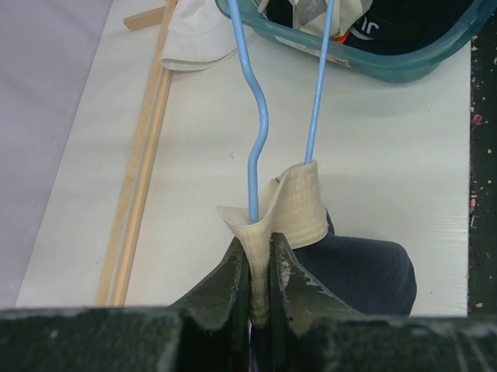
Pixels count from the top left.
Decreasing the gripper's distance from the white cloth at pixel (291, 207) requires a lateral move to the right.
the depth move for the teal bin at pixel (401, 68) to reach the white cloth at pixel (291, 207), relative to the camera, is closer
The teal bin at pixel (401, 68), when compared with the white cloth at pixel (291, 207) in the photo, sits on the right.
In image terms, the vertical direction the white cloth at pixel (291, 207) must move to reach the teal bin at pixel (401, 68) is up.
